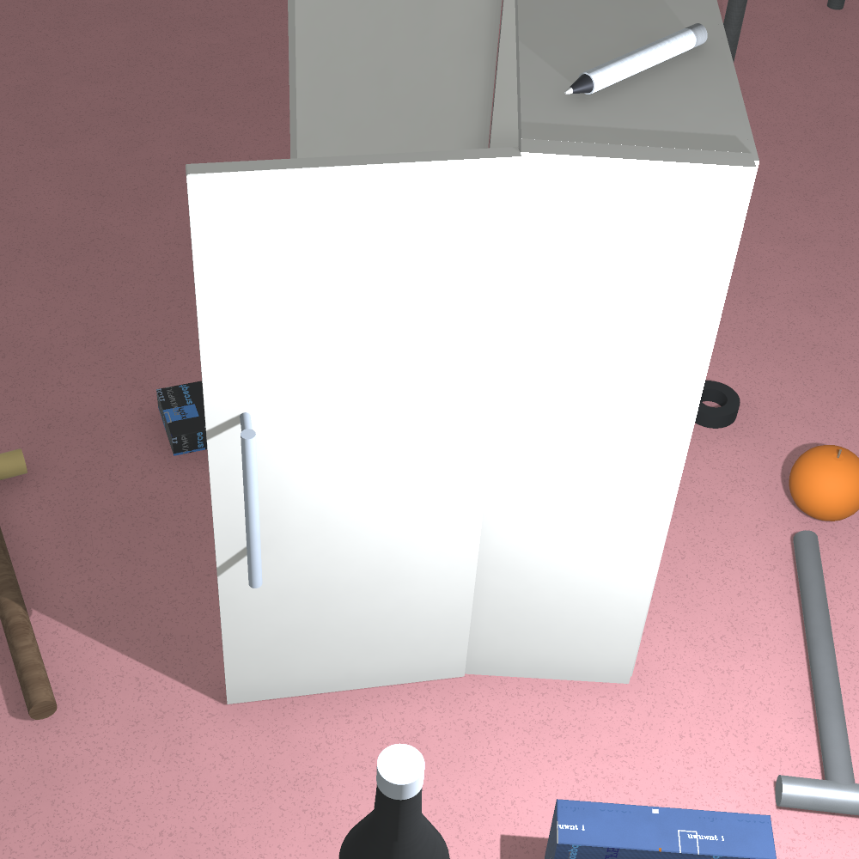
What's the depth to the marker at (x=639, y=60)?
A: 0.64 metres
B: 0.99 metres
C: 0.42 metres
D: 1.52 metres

B

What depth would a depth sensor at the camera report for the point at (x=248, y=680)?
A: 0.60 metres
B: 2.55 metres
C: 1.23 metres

C

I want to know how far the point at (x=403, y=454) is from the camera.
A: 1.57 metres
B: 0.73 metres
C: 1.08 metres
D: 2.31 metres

C

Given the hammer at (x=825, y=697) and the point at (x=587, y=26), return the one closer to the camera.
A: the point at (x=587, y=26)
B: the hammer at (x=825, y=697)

A

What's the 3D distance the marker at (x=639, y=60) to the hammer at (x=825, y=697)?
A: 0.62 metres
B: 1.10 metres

A

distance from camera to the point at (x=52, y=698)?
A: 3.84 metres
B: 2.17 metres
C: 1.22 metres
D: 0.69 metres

C

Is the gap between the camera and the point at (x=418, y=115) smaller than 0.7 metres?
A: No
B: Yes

A

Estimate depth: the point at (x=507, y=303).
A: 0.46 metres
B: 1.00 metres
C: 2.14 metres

B

